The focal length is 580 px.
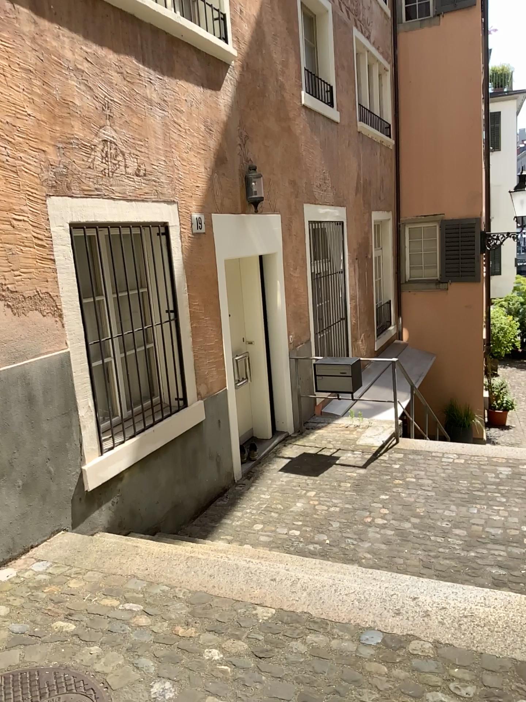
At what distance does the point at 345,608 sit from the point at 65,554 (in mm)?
1509

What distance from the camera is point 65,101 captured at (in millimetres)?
3352

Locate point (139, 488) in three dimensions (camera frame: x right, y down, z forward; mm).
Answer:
(-863, 965, 4043)

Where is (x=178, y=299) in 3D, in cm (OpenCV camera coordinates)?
(-68, -40, 463)

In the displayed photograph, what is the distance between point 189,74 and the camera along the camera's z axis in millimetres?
4582

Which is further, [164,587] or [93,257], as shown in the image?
[93,257]

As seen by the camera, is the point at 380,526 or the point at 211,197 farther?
the point at 211,197

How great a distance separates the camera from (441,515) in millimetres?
4453

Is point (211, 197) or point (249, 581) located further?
point (211, 197)

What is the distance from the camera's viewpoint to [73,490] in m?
3.45

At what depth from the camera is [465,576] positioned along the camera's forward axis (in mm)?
3654

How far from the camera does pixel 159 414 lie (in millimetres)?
4527

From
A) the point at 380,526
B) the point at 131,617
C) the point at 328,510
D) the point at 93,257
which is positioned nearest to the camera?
the point at 131,617

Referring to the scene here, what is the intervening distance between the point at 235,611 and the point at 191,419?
2.24m

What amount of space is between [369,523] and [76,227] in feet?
9.67

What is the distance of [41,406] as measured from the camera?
321cm

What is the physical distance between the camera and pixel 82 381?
11.5 ft

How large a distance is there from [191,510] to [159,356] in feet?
4.19

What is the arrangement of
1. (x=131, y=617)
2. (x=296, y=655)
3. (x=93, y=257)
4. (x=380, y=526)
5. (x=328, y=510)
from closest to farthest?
(x=296, y=655) < (x=131, y=617) < (x=93, y=257) < (x=380, y=526) < (x=328, y=510)

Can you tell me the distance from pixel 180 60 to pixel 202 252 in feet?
4.80

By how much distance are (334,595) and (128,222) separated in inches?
112

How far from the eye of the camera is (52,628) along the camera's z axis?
243cm

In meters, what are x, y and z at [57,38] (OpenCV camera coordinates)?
(-1.17, -1.75, 3.29)
